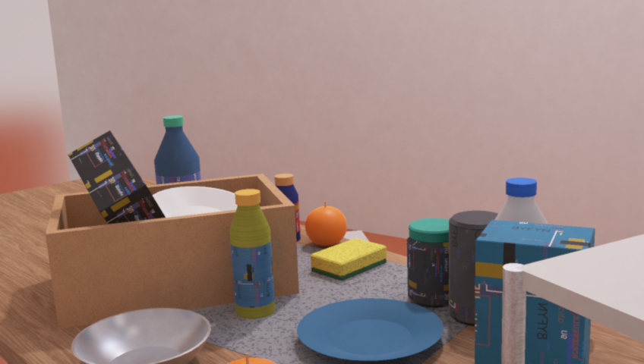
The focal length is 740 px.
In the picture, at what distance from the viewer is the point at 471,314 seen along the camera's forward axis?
2.763ft

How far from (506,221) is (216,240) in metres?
0.387

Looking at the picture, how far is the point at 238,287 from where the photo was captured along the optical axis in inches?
35.09

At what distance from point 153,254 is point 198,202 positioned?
0.543 ft

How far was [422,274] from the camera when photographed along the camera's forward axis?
89.3 cm

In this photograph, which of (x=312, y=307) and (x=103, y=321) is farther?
(x=312, y=307)

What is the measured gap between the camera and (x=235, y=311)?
920 mm

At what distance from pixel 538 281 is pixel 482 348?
0.195 meters

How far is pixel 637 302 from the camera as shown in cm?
43.3

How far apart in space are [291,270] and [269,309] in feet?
0.245

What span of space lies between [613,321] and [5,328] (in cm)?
73.4

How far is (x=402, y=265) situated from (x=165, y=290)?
33.8 centimetres

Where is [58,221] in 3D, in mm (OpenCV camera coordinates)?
(-327, 49, 916)

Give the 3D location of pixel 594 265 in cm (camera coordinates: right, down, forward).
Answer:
(18.3, 5.6, 49.5)

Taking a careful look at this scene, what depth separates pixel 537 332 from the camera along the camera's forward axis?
24.83 inches

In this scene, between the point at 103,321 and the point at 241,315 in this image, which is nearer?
the point at 103,321

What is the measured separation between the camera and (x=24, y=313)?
3.095 ft

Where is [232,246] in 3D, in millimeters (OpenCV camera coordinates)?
(-107, 78, 884)

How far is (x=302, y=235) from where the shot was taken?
121.5cm

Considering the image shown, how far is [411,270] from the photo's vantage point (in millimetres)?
907
